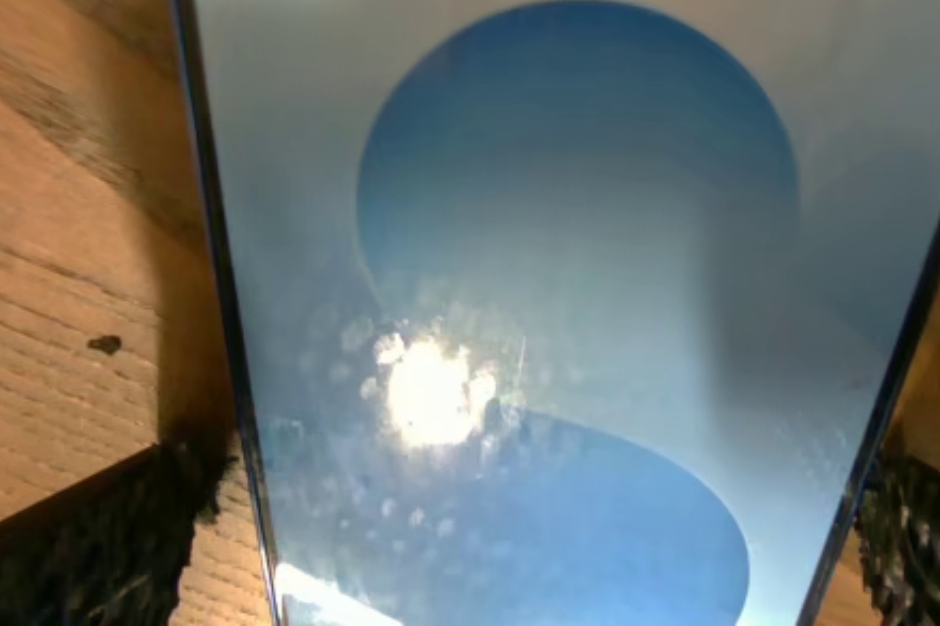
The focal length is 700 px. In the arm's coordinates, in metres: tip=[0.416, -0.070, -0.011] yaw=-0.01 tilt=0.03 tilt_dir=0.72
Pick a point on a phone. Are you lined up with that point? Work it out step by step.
Phone: at (597, 88)
Spot straight below the gripper: (526, 487)
Error right in the picture: about 0.007 m
Error up in the picture: about 0.055 m
Picture right, in the arm's axes = (cos(yaw), sin(yaw)) = (cos(-0.01), sin(-0.01)) = (1.000, -0.010)
Picture up, in the arm's axes = (-sin(yaw), cos(yaw)) = (0.010, 1.000)
Move = error right * picture right + error up * picture up = 0.007 * (1.000, -0.010) + 0.055 * (0.010, 1.000) = (0.008, 0.055) m
New position = tip + move = (0.416, -0.070) + (0.008, 0.055) = (0.424, -0.015) m
Length of the move = sqrt(0.008^2 + 0.055^2) = 0.056 m
Lined up (within 0.02 m)? 0.056 >= 0.02, so no
